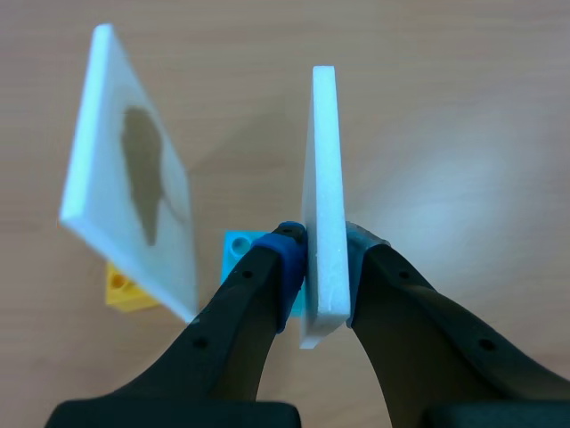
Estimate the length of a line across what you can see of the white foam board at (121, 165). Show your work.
True size ≈ 9.3 cm
Endpoints: (110, 24), (130, 278)
Size in pixels = √((130 - 110)² + (278 - 24)²) = 255 px
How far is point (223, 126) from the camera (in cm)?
23.1
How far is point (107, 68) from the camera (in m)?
0.117
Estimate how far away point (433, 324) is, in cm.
8.6
